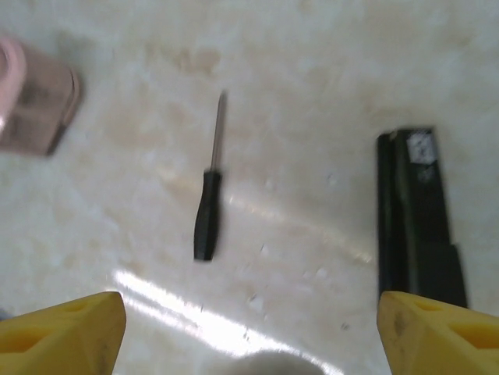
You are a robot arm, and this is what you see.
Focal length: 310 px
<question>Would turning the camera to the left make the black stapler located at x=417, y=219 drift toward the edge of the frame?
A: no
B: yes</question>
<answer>B</answer>
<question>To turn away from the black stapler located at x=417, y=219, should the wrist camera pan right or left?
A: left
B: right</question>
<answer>A</answer>
